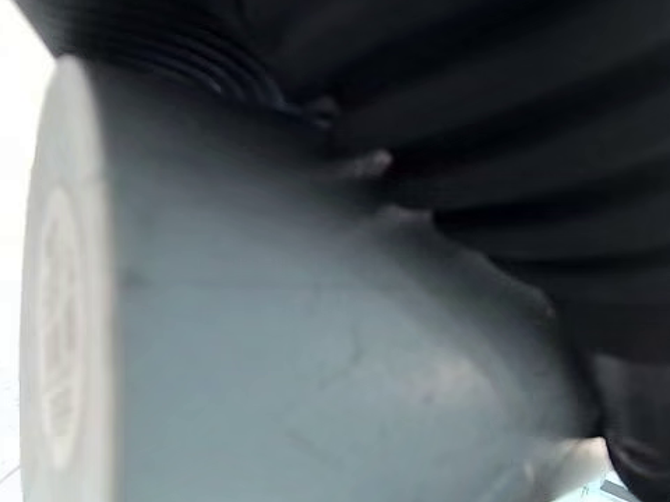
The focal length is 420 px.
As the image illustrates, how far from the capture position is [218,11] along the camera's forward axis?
0.06 metres

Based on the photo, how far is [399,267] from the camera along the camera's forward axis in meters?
0.07

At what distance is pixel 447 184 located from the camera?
62 millimetres

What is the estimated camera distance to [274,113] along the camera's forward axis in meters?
0.07

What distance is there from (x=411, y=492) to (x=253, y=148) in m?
0.06

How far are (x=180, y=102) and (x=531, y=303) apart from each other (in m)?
0.07

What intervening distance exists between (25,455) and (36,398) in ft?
0.08

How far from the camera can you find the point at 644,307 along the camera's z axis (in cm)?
6.5

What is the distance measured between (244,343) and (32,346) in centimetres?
4.8

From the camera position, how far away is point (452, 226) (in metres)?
0.07

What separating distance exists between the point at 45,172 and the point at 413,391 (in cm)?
6.6

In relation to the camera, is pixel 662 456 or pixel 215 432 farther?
pixel 662 456

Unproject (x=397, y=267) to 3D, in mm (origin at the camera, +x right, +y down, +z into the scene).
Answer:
(10, 2, 67)

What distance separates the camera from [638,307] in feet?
0.21

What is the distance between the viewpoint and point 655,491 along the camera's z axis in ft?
0.33

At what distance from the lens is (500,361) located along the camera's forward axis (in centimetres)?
7.6

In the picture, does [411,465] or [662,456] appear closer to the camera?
[411,465]

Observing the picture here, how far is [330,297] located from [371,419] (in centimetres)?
1.9

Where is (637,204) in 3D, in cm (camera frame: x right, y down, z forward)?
(3.8, -0.6, 5.4)

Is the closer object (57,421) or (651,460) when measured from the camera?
(57,421)

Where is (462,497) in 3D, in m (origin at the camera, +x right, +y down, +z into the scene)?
(0.023, 0.044, 0.078)
